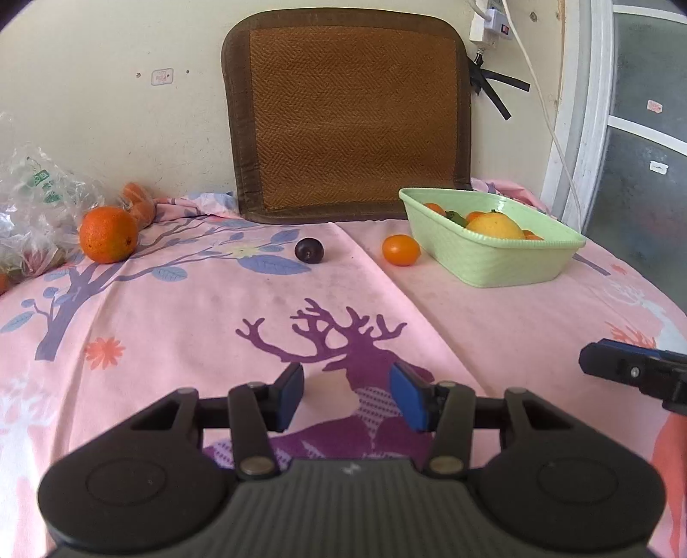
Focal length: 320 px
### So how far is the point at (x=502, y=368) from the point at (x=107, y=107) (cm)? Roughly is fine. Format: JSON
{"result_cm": 57}

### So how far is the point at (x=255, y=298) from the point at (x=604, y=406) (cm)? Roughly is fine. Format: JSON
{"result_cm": 27}

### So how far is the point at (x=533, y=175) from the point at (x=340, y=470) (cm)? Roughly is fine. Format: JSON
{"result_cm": 74}

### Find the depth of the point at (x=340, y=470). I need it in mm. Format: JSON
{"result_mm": 56}

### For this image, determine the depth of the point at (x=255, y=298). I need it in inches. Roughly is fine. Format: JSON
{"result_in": 9}

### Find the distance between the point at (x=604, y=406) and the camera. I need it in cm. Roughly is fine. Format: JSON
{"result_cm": 16}

